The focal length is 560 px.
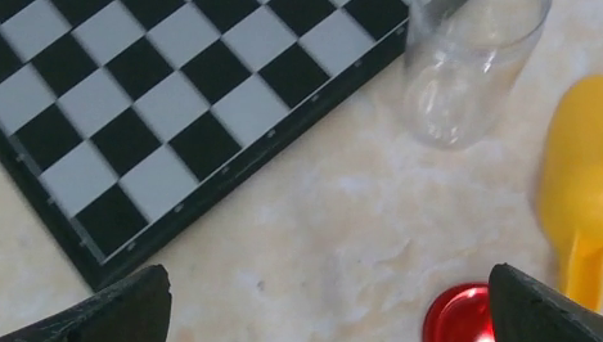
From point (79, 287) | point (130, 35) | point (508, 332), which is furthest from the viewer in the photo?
point (130, 35)

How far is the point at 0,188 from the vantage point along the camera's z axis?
0.377 m

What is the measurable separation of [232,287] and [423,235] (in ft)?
0.398

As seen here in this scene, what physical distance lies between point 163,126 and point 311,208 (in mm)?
105

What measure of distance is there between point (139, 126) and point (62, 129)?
49 millimetres

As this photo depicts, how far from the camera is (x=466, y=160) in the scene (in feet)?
1.147

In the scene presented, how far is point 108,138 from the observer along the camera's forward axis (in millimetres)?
357

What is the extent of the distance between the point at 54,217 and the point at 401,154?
0.217 m

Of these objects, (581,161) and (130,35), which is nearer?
(581,161)

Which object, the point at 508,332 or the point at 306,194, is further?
the point at 306,194

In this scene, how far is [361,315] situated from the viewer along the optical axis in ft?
1.070

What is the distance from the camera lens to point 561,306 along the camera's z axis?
108 mm

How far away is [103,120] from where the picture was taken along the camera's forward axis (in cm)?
36.1

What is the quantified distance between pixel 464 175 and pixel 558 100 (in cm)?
8.2

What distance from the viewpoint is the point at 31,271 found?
0.357m

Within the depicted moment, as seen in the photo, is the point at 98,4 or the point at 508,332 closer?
the point at 508,332

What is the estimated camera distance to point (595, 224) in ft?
0.968

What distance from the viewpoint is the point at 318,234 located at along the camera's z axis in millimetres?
345

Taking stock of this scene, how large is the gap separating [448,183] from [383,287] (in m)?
0.078

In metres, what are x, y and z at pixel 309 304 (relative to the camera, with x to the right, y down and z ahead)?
(0.005, 0.080, 0.332)

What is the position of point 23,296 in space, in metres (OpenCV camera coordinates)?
(-0.171, 0.078, 0.352)

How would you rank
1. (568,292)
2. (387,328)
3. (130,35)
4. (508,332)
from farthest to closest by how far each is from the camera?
(130,35) > (387,328) > (568,292) > (508,332)

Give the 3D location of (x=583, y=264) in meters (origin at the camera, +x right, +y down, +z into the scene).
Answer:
(0.159, 0.053, 0.300)
